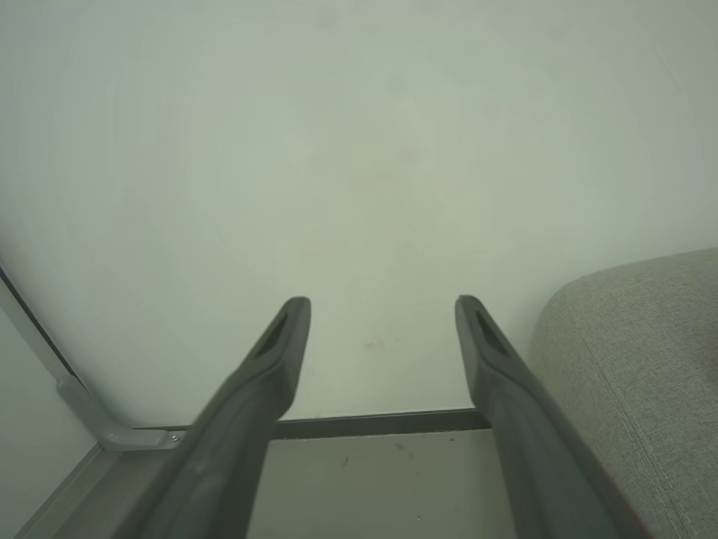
Estimate the distance between the camera and the spot at (515, 176). -> ~17.5 inches.
What's the camera depth reading for the spot at (21, 68)? -> ~21.0 inches.
Tell me how far into the scene the spot at (396, 130) sits, measured from the camera. -> ~18.1 inches.
Is the spot at (159, 430) in excess of 50 inches from the lens? -> Nope.
distance from camera to the spot at (566, 126)? -> ~16.1 inches.
